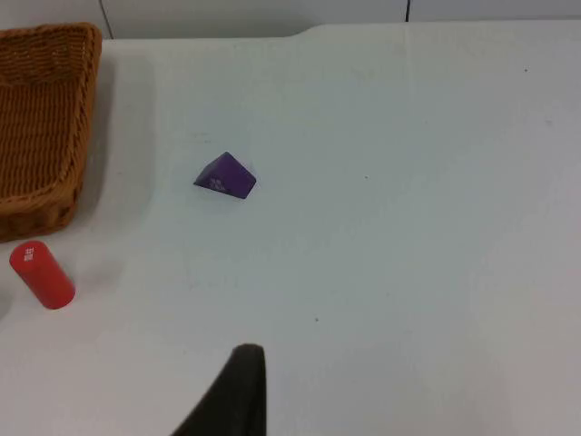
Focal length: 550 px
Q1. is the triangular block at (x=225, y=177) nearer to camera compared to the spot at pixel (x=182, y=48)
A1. yes

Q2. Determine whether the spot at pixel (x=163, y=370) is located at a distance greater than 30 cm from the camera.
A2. yes

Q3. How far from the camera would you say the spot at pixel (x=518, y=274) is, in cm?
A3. 46.0 cm

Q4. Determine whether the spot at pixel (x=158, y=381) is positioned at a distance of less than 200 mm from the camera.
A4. no

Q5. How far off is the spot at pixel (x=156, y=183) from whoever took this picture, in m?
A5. 0.553 m

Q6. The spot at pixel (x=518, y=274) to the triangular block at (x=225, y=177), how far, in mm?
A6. 270 mm

